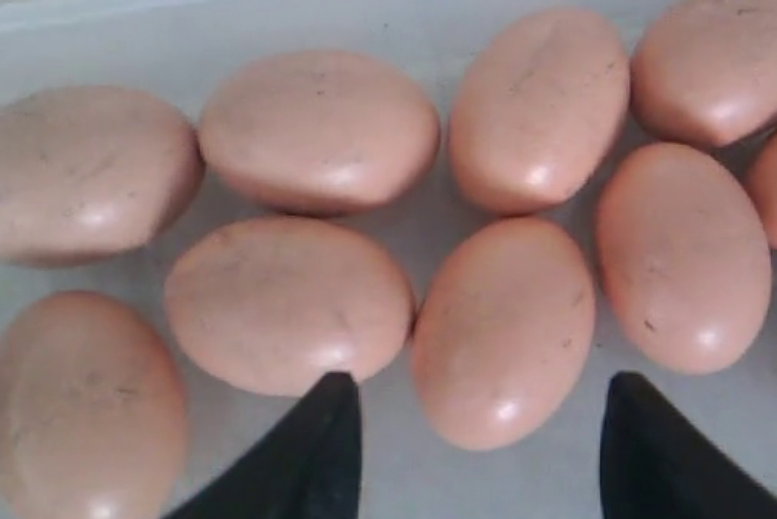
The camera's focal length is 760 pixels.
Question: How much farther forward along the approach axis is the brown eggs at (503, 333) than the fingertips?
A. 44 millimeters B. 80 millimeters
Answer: A

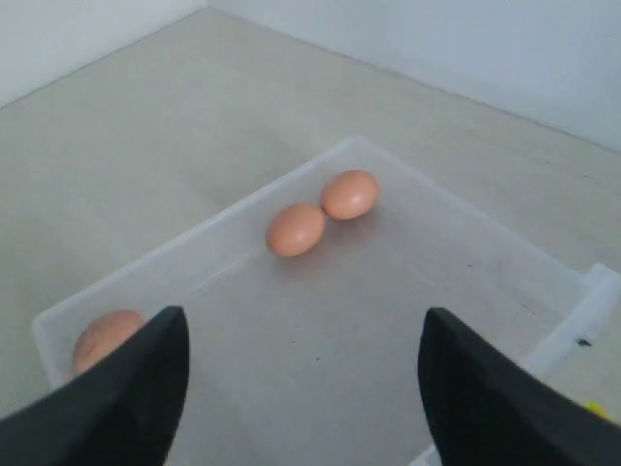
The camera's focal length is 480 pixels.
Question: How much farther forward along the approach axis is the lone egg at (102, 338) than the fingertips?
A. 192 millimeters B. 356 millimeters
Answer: A

